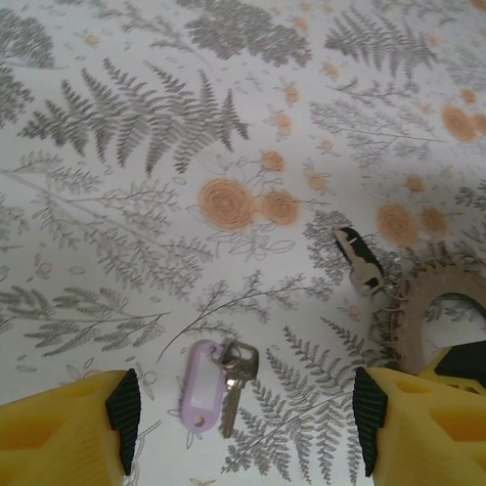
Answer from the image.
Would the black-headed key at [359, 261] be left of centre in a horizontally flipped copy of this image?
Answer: yes
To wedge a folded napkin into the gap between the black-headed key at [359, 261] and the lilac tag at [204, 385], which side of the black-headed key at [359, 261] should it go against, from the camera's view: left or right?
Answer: left
